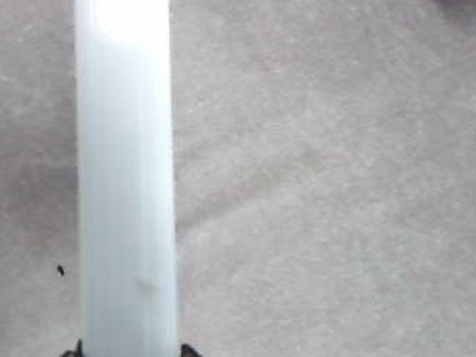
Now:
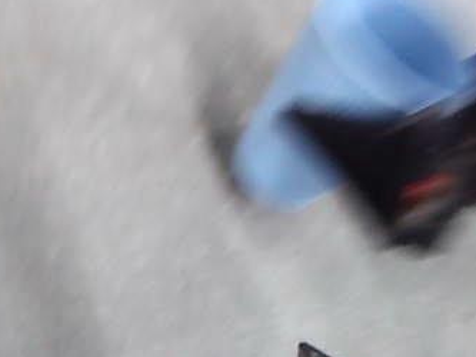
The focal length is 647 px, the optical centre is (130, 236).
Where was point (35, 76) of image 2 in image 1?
out of view
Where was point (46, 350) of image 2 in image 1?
[227, 113]
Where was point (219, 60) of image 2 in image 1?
out of view
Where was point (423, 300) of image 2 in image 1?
out of view
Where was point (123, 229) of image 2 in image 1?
out of view
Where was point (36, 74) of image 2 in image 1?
out of view
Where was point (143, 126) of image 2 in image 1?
out of view
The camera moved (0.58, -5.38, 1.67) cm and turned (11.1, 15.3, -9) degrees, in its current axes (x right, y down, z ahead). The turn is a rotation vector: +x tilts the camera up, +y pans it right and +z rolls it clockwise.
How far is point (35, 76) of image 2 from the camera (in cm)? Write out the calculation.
Same point in image 1: out of view, so can't triangulate
Depth ≈ 39.9 cm
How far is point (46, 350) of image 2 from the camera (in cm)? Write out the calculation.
Same point in image 1: (227, 113)
Lens distortion: small
Corrected for the turn = (227, 113) rotated by (-11.1, -15.3, 9) degrees = (61, 243)
Disparity in y = 243 - 350 = -107 px
Pixels from centre = 243 - 236 = 7 px
Depth = (focal length * move down - pixels from centre * move ahead) / disparity = (647 * (-5.38) - 7 * 1.67) / (-107) = (-3480.86 - 11.69) / (-107) = -3492.55 / (-107) = 32.6 cm
